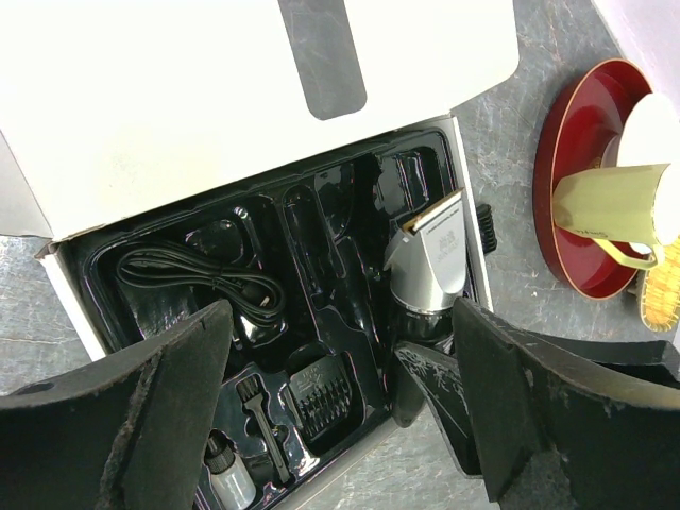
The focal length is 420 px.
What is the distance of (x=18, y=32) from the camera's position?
0.539ft

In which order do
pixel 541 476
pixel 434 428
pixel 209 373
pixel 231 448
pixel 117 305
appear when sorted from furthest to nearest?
pixel 434 428
pixel 231 448
pixel 117 305
pixel 209 373
pixel 541 476

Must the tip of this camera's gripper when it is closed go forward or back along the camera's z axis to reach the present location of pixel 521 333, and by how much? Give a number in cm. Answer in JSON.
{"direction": "back", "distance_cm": 4.1}

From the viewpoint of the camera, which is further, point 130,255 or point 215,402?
point 130,255

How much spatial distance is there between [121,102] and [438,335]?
19.5 cm

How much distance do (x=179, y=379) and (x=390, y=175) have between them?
23.0 cm

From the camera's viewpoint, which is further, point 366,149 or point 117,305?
point 366,149

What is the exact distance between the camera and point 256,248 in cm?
27.9

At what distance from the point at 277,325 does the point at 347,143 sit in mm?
126

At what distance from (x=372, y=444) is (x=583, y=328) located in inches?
16.50

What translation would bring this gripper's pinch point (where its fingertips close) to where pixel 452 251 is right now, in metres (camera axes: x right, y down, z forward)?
(0.056, -0.021, 0.063)

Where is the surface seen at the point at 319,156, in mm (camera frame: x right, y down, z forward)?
(-17, -63, 262)

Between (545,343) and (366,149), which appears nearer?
(545,343)

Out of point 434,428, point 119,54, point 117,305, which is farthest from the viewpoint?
point 434,428

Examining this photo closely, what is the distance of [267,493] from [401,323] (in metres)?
0.144

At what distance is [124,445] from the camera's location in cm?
7.6

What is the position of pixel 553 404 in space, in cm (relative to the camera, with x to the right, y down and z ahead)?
(3.9, 2.8, 7.7)

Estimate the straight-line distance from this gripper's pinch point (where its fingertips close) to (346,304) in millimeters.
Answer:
143

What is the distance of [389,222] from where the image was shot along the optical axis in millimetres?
304

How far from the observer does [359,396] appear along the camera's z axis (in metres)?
0.300

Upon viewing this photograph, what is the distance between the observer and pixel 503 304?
467 millimetres

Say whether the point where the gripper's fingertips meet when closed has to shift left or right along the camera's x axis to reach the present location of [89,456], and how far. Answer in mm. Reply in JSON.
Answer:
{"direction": "left", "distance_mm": 39}

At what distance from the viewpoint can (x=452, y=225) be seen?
210 millimetres

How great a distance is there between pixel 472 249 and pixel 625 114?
1.318 feet

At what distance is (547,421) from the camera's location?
0.079 metres

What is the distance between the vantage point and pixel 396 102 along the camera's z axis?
27.5 centimetres

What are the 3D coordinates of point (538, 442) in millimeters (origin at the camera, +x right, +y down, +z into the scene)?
(39, 38, 83)
